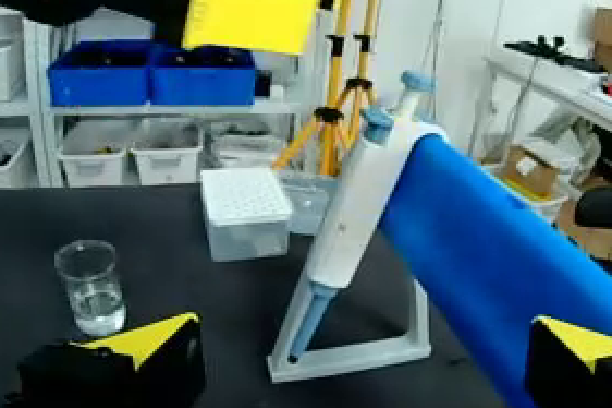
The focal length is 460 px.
1. Does the white box at <245, 201> measure less than 8 cm from side to side?
Nope.
